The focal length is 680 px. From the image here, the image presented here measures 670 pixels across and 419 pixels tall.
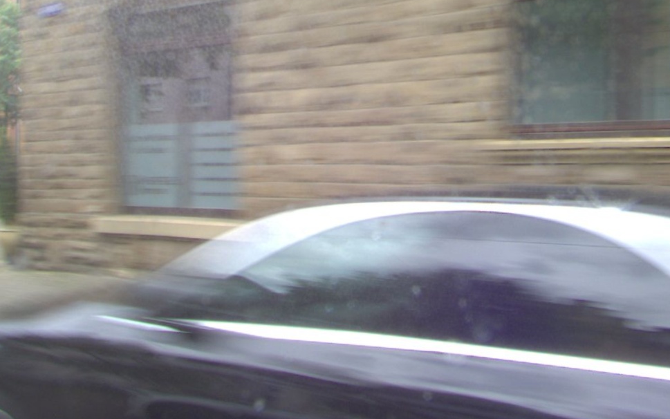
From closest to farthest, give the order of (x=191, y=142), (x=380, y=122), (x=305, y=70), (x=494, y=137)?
(x=494, y=137) < (x=380, y=122) < (x=305, y=70) < (x=191, y=142)

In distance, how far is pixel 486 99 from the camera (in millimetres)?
6162

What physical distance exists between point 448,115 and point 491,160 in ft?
1.89

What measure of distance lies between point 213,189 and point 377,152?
244 cm

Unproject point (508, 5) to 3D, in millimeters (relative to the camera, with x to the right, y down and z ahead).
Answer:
(1638, -1843, 6225)

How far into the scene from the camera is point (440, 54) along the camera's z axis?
635 cm

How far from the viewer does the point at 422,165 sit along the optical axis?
6.48m

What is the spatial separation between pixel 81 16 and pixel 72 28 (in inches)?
8.4

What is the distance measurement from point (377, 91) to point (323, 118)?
668 mm

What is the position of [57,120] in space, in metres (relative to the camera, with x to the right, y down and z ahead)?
(-3.71, -1.16, 9.18)

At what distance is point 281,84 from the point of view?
7276 mm

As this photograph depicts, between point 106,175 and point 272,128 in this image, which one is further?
point 106,175

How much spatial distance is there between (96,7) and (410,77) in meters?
4.58

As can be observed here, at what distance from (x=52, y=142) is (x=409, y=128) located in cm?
523

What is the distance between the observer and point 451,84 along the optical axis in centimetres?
628

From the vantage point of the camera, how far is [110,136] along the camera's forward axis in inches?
347

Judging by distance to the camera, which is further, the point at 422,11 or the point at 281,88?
the point at 281,88

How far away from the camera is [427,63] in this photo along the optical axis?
21.0 ft

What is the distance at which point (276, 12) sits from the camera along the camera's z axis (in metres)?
7.27

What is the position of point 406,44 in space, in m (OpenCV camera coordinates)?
(0.69, -1.55, 6.50)

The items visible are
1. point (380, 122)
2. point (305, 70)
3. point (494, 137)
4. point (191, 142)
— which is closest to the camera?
point (494, 137)

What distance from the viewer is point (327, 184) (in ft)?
23.1

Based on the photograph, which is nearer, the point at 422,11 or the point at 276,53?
the point at 422,11
